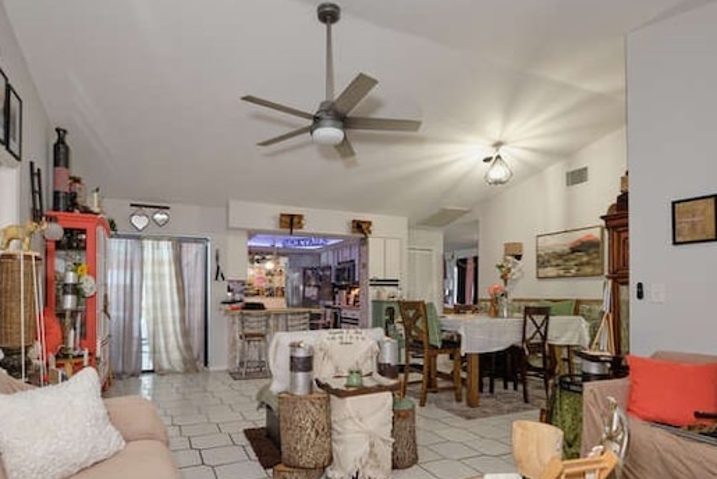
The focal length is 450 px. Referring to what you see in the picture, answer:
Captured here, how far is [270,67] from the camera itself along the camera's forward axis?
149 inches

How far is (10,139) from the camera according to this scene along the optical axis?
9.62 feet

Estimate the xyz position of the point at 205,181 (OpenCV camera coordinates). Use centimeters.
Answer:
(-191, -71, 555)

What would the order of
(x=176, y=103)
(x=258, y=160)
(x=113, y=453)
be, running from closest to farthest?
1. (x=113, y=453)
2. (x=176, y=103)
3. (x=258, y=160)

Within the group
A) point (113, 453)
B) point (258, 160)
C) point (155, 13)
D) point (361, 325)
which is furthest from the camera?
point (361, 325)

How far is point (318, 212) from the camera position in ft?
22.1

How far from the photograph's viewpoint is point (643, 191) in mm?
3338

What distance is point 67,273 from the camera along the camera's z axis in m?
3.35

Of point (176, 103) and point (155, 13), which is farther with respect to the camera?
point (176, 103)

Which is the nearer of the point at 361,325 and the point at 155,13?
the point at 155,13

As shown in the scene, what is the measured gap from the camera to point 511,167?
632 cm

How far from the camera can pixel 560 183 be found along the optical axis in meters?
6.31

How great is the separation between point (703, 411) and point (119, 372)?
593 cm

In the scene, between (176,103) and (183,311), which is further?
(183,311)

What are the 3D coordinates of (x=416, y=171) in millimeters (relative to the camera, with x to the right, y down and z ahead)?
(755, -877, 5991)

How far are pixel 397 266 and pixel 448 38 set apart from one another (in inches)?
165

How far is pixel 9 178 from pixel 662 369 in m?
4.25

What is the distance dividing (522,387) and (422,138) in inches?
118

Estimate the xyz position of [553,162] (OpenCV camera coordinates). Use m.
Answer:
(2.66, -1.05, 6.36)

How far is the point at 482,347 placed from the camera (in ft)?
14.5

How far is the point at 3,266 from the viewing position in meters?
2.31

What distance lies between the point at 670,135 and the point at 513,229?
3.77 metres

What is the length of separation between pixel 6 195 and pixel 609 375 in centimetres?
417
